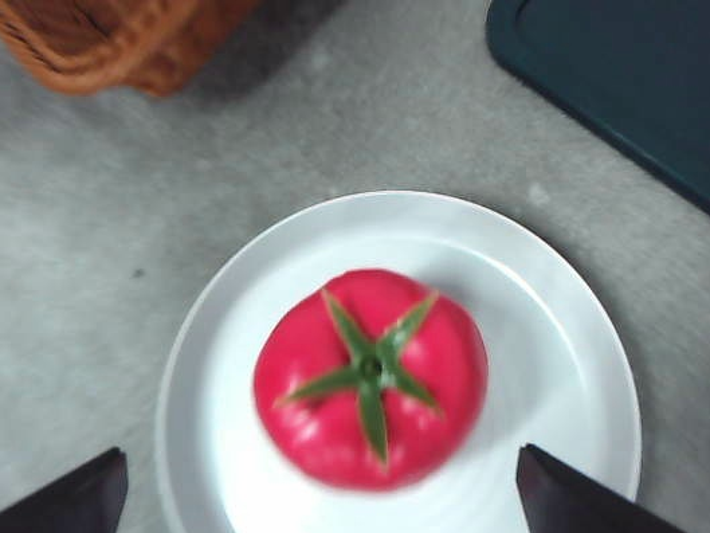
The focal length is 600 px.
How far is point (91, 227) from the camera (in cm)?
31.3
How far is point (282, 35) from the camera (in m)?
0.304
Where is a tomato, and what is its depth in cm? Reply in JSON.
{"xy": [371, 377], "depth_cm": 19.1}
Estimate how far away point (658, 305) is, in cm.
23.0
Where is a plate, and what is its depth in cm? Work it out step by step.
Location: (552, 336)
Edge pixels: (156, 417), (639, 417)
Size in the image = 639 - 156 = 483 px
True size ≈ 18.7 cm
Distance = focal length · true size / size in the image = 600 · 18.7 / 483 = 23.2 cm
